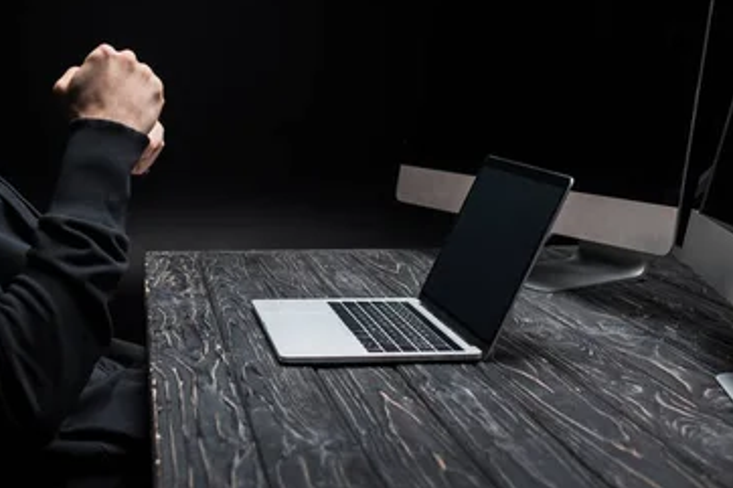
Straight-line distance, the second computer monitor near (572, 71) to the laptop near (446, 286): 0.41 meters.
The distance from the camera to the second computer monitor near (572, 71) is 1.83 meters.
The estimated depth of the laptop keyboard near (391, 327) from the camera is 1.51 meters.
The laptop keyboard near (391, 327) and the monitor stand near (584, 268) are 0.45 meters apart.
